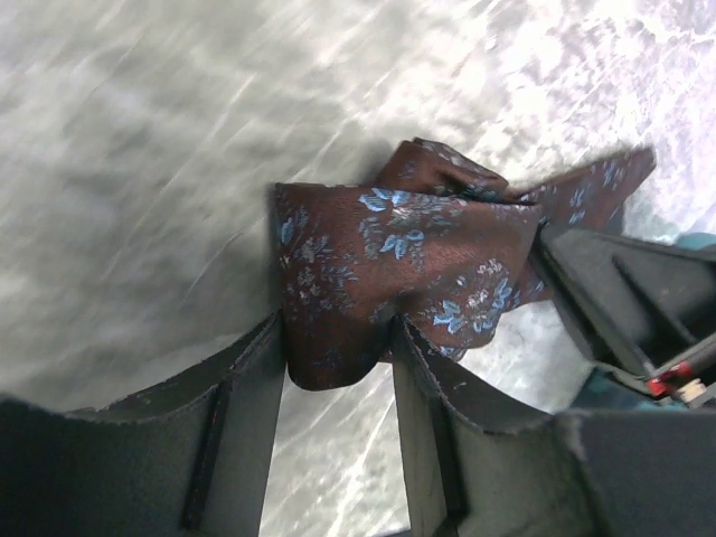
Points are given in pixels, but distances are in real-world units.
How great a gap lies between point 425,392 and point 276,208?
7.5 centimetres

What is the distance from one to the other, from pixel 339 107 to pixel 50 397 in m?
0.116

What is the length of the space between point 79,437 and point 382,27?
0.434 ft

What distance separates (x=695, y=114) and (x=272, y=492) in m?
0.400

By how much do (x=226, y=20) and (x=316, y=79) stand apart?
29 mm

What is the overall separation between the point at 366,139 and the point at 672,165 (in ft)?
1.094

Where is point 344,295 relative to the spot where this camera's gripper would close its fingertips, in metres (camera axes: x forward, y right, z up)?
(-0.022, 0.002, 0.011)

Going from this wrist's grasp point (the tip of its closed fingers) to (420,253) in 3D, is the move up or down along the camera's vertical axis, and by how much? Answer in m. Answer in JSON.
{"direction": "up", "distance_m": 0.023}

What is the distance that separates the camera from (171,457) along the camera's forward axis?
0.191ft

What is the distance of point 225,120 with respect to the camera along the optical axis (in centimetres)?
11.5

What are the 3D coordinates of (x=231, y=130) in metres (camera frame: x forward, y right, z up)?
(0.117, -0.034, 0.038)

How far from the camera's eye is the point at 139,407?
71mm

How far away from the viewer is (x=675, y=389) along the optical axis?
0.190 meters

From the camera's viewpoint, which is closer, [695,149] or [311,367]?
[311,367]

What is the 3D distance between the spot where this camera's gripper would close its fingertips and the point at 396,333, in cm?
2.3

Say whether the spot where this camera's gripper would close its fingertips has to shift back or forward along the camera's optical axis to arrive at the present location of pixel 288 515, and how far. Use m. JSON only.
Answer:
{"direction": "forward", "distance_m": 0.063}

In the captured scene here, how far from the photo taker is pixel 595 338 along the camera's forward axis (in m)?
0.232

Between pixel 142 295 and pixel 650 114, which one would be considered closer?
pixel 142 295

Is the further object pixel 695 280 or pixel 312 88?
pixel 695 280

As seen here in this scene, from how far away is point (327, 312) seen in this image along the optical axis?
13.0 cm

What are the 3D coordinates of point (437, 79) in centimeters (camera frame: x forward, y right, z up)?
(15.6, 2.9, 6.8)

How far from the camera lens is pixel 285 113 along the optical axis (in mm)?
125

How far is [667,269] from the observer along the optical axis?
0.200m

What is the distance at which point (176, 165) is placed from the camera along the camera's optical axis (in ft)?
0.367

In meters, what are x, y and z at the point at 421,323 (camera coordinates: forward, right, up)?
(0.145, 0.021, -0.017)

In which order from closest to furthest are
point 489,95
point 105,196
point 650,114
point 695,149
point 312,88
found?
1. point 105,196
2. point 312,88
3. point 489,95
4. point 650,114
5. point 695,149

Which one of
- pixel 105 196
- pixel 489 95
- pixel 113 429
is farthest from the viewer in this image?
pixel 489 95
